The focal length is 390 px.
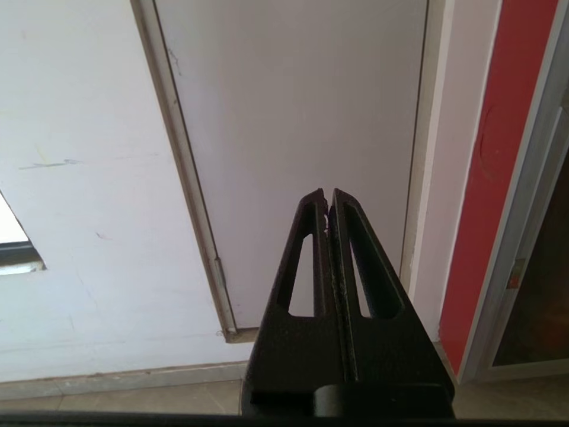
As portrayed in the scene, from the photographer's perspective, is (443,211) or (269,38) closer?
(269,38)

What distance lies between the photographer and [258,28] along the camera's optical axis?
2.419 feet

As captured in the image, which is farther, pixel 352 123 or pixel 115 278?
pixel 115 278

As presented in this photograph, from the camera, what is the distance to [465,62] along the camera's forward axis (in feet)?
2.40

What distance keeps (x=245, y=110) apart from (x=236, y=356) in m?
0.80

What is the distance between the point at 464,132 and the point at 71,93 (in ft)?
2.64

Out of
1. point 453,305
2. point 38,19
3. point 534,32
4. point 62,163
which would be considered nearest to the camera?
point 534,32

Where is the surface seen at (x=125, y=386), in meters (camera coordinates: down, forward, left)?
(0.571, 1.273, 0.524)

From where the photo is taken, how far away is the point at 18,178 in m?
0.89

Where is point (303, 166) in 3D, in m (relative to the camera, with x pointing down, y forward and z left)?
(-0.108, 0.901, -0.044)

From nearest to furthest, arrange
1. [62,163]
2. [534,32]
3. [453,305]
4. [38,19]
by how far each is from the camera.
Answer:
[534,32], [38,19], [62,163], [453,305]

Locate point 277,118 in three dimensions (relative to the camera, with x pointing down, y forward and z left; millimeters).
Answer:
(-203, 836, 16)

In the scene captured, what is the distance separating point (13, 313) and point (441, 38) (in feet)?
4.32

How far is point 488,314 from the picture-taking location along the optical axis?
0.86m

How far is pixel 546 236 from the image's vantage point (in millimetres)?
741

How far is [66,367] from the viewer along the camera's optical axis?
1.27m

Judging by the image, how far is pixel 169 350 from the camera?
1.22 m

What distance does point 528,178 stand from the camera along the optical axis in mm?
664

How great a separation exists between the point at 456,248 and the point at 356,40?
1.828 ft

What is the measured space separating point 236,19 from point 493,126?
1.735ft

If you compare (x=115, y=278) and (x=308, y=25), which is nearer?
(x=308, y=25)

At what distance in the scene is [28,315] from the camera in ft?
3.74

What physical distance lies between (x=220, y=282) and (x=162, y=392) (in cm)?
47.1
